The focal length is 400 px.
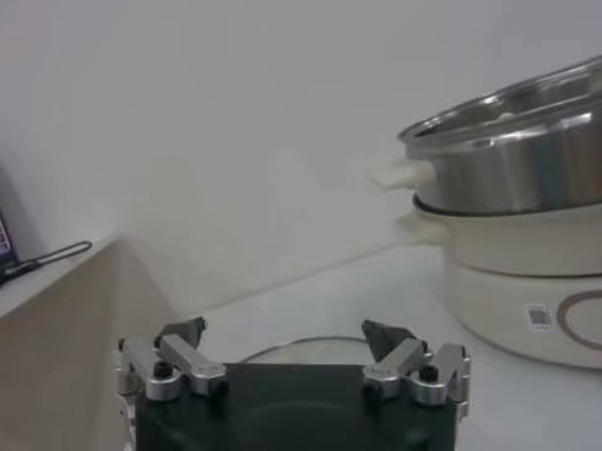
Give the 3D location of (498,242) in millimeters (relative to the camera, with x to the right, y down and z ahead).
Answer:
(163, 14, 348)

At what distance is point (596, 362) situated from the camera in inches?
13.08

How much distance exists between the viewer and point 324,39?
0.679 meters

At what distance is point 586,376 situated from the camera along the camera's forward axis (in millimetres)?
349

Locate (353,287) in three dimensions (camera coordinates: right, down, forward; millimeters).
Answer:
(83, 99, 657)

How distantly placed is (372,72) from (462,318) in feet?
1.442

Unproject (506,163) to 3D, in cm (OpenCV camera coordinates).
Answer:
(15.4, -4.7, 31.5)

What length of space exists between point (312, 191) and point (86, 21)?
48.9 cm

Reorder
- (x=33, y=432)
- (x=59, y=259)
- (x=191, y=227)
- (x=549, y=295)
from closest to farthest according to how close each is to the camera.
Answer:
(x=549, y=295), (x=59, y=259), (x=191, y=227), (x=33, y=432)

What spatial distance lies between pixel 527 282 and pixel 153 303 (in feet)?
2.131

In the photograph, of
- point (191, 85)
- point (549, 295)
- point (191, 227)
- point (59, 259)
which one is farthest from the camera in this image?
point (191, 227)

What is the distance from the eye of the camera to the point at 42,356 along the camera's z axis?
0.788 m

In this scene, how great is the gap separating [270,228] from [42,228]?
0.440 m

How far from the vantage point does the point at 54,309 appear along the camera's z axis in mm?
767

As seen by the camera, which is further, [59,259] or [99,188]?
[99,188]

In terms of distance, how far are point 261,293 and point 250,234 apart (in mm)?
113

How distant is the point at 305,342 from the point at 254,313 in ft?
0.547

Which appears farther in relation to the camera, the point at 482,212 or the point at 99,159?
the point at 99,159

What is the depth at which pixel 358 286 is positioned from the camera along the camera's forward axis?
0.656 metres

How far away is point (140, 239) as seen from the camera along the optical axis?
746 mm

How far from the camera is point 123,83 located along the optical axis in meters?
0.685

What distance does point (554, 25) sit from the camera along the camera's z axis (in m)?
0.683

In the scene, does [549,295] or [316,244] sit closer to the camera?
[549,295]
